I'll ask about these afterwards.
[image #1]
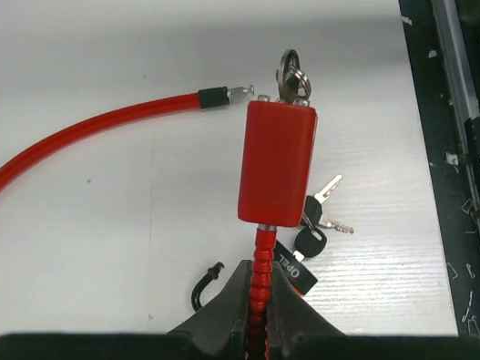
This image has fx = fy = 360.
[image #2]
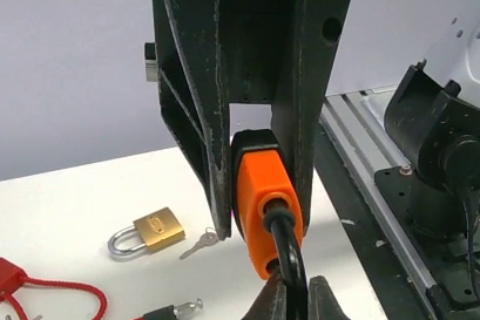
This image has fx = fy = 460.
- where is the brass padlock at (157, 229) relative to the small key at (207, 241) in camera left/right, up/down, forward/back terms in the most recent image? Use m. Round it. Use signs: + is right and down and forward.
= (-0.05, -0.01, 0.00)
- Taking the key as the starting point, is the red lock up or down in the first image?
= up
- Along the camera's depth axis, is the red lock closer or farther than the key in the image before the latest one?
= closer
